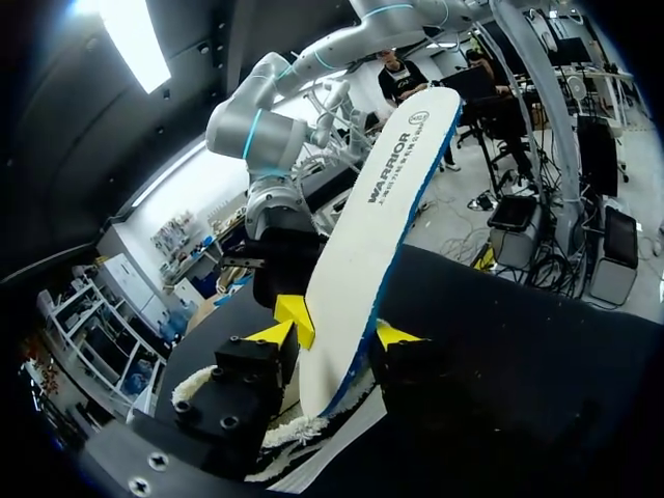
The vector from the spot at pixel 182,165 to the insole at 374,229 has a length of 4994 mm.
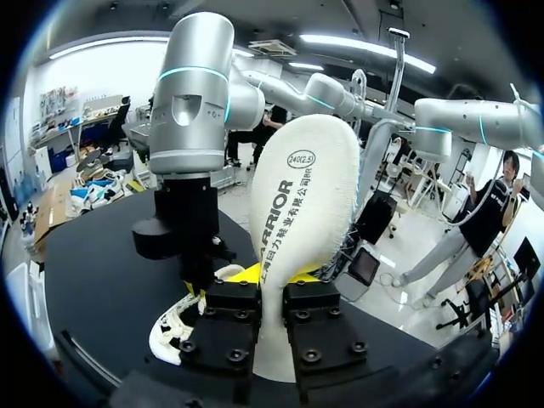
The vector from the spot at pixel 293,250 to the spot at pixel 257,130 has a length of 2259 mm.
